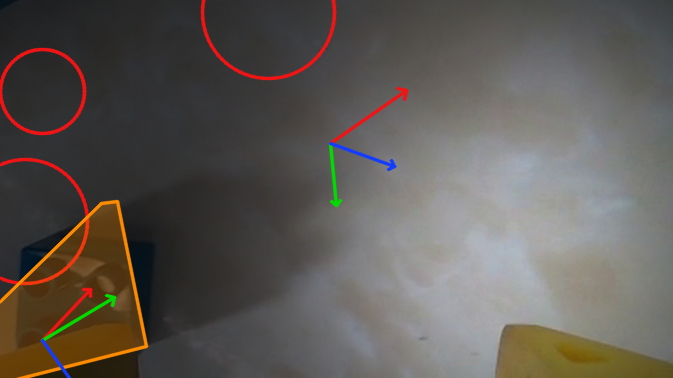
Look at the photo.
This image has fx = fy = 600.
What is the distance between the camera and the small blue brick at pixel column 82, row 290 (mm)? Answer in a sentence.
Along the camera's viewing axis, the small blue brick at pixel column 82, row 290 is 154mm out.

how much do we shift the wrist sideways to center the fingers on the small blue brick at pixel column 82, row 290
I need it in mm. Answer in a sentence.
To line the gripper up with the small blue brick at pixel column 82, row 290, it needs to move 61mm left.

